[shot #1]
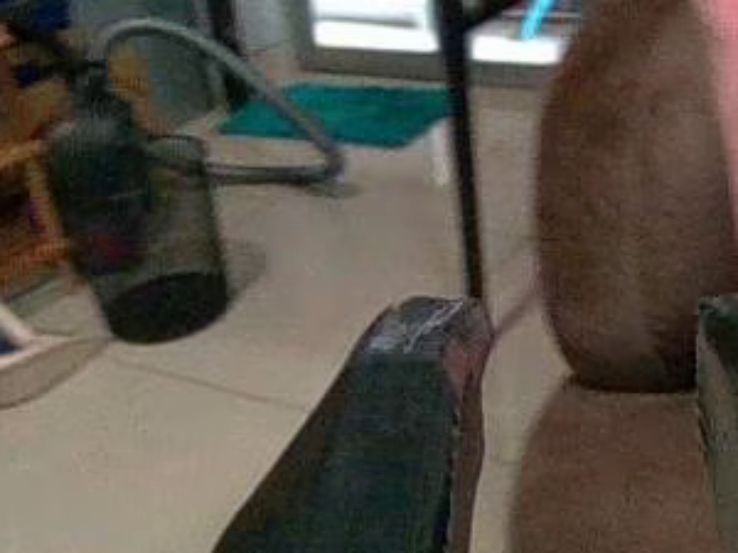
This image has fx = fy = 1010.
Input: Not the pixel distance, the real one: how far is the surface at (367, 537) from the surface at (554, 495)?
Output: 60.1 cm.
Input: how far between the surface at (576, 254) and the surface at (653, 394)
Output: 11.7 cm.
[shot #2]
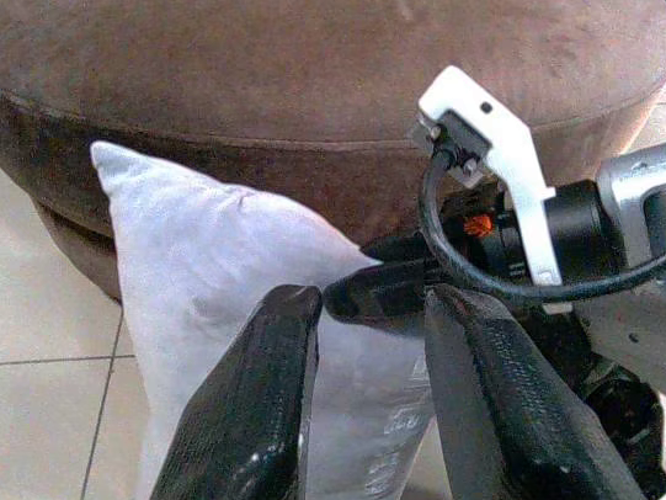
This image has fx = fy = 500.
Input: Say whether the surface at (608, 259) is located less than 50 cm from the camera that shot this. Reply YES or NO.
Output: YES.
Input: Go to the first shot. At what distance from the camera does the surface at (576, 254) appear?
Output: 66.7 cm.
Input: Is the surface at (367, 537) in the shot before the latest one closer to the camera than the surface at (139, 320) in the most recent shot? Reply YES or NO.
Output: YES.
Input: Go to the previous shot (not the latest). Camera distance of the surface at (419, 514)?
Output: 6.5 cm.
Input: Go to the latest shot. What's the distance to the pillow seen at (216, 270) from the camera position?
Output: 28.5 cm.
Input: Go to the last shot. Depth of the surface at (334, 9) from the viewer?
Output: 39.9 cm.
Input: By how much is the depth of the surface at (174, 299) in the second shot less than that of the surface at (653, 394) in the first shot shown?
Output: 38.1 cm.
